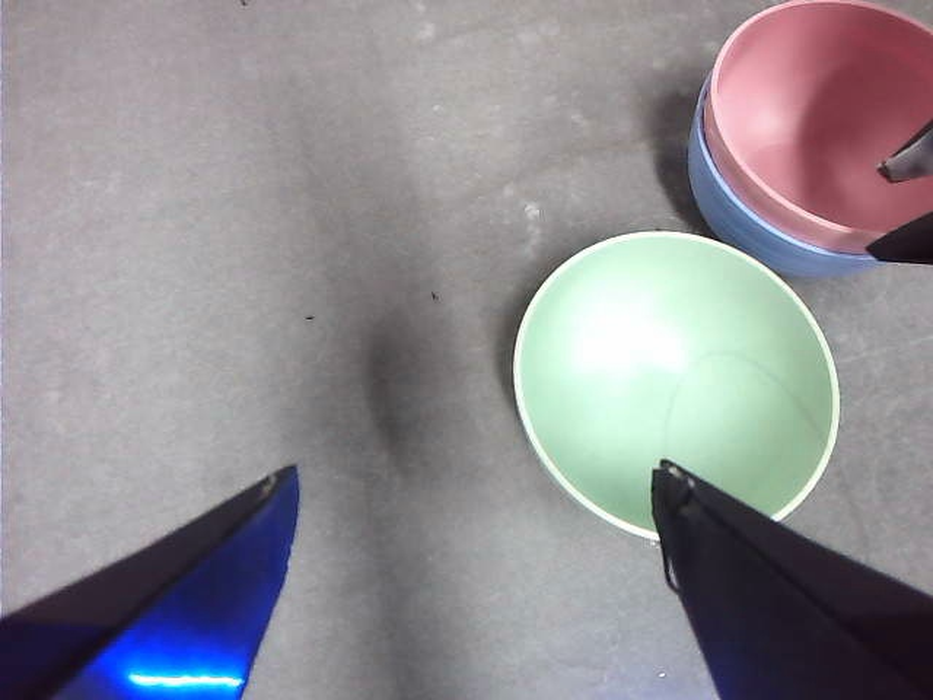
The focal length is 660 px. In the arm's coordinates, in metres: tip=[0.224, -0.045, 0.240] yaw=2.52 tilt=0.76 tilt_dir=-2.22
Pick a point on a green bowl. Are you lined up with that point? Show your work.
Green bowl: pixel (665, 346)
Spot straight below the gripper: (472, 591)
Offset right in the image ≈ 0.108 m
Offset up in the image ≈ 0.127 m
Image right, in the arm's axes = (cos(yaw), sin(yaw)) = (cos(2.52), sin(2.52)) = (-0.813, 0.582)
Image up, in the arm's axes = (-sin(yaw), cos(yaw)) = (-0.582, -0.813)
Move = offset right × image right + offset up × image up = 0.108 × (-0.813, 0.582) + 0.127 × (-0.582, -0.813) = (-0.162, -0.040) m
New position = tip + move = (0.224, -0.045) + (-0.162, -0.040) = (0.062, -0.085) m
Length of the move = √((-0.162)² + (-0.040)²) = 0.167 m
Lined up (within 0.02 m)? 0.167 ≥ 0.02, so no
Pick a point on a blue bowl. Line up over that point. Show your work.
Blue bowl: pixel (734, 222)
Spot straight below the gripper: (472, 591)
Offset right in the image ≈ 0.140 m
Offset up in the image ≈ 0.182 m
Image right, in the arm's axes = (cos(yaw), sin(yaw)) = (cos(2.52), sin(2.52)) = (-0.813, 0.582)
Image up, in the arm's axes = (-sin(yaw), cos(yaw)) = (-0.582, -0.813)
Move = offset right × image right + offset up × image up = 0.140 × (-0.813, 0.582) + 0.182 × (-0.582, -0.813) = (-0.220, -0.066) m
New position = tip + move = (0.224, -0.045) + (-0.220, -0.066) = (0.004, -0.111) m
Length of the move = √((-0.220)² + (-0.066)²) = 0.230 m
Lined up already (within 0.02 m)? 0.230 ≥ 0.02, so no
